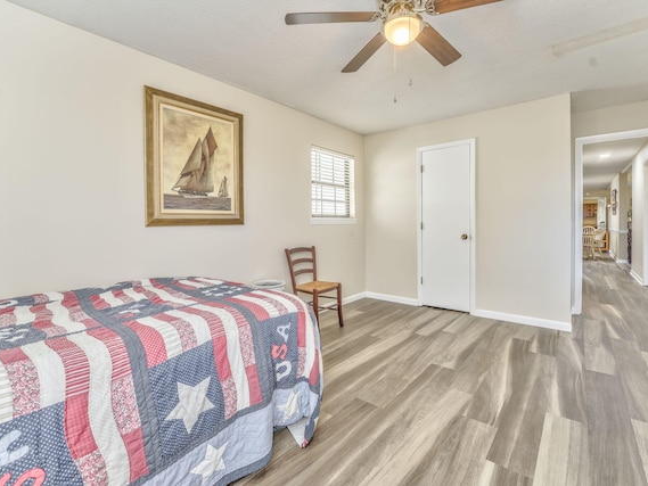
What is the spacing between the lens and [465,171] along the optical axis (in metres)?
3.72

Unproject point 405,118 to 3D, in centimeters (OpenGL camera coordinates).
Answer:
(101, 151, -386)

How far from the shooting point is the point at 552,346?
275cm

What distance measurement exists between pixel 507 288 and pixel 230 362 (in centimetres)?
322

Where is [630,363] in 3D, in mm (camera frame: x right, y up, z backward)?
(2399, -945, -2376)

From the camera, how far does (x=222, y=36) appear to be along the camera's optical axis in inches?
87.4

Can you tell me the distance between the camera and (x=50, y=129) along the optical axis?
6.77ft

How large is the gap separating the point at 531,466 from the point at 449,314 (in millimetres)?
2416

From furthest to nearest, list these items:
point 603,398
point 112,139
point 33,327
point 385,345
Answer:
point 385,345 → point 112,139 → point 603,398 → point 33,327

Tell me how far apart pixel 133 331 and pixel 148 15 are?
1912 mm

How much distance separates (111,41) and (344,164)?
2799 mm

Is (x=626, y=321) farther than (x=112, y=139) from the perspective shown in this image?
Yes

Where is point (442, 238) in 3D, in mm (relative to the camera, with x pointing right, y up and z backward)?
(1500, 55, -3951)

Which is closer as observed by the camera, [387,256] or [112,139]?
[112,139]

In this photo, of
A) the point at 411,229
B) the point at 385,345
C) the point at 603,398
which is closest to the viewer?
the point at 603,398

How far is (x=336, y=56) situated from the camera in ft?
7.91

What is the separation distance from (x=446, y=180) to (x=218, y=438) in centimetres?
356

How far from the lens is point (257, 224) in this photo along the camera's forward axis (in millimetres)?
3238

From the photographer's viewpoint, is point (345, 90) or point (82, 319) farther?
point (345, 90)

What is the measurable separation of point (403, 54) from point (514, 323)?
9.56ft

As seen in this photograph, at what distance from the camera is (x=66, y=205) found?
6.97ft

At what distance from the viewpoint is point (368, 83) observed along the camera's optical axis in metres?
2.88

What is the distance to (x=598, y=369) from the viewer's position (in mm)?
2311
